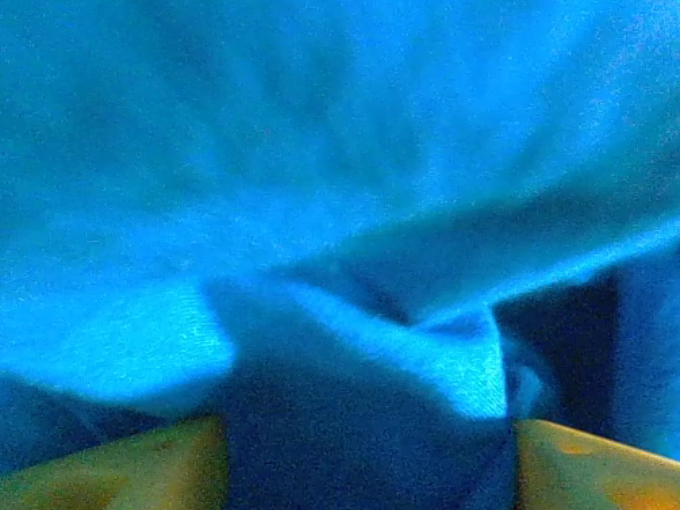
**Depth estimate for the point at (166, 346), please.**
The depth is 8.0 centimetres.

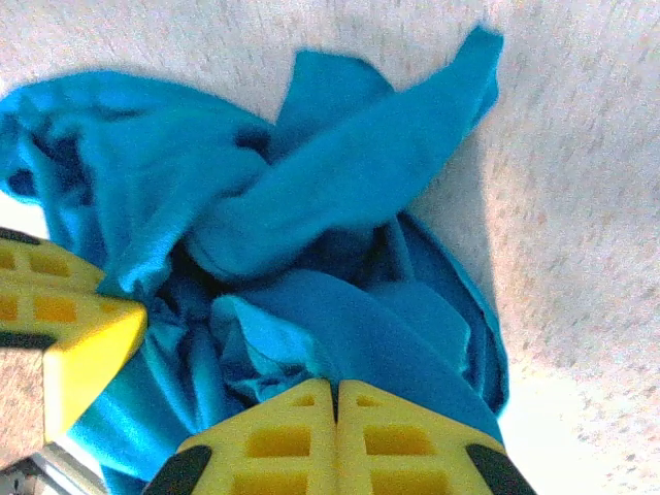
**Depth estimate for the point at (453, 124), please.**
The depth is 15.3 centimetres.

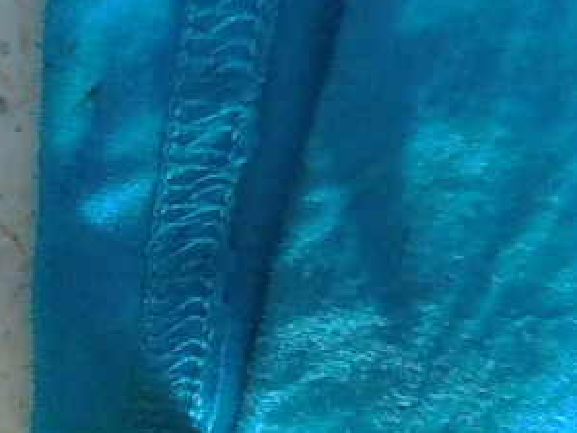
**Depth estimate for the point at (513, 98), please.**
The depth is 7.9 centimetres.

